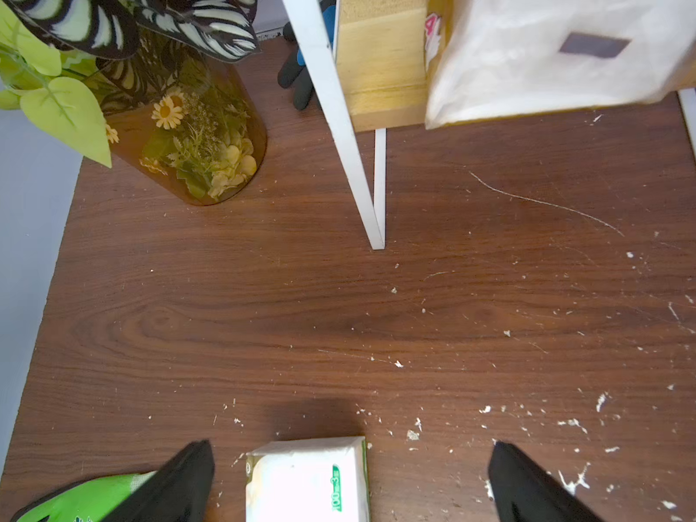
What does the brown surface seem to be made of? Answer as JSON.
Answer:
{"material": "wood"}
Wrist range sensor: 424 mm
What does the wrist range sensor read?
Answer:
The wrist range sensor reads 424 mm.
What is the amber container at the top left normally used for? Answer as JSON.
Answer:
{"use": "holding flowers"}
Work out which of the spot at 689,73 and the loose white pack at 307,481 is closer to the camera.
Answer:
The spot at 689,73
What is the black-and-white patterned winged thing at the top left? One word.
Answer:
Butterfly
